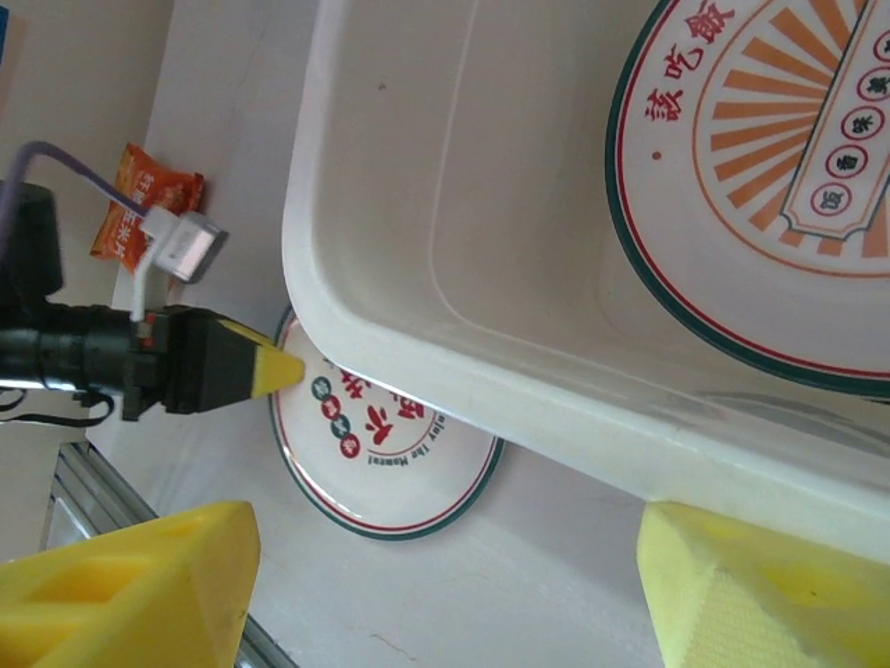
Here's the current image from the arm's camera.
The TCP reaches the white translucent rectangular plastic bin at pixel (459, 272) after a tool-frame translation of 0.1 in right, 0.3 in up and 4.3 in forward.
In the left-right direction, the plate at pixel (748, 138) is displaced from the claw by 4.3 in right.
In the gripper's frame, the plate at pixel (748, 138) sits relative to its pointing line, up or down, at 1.9 in up.
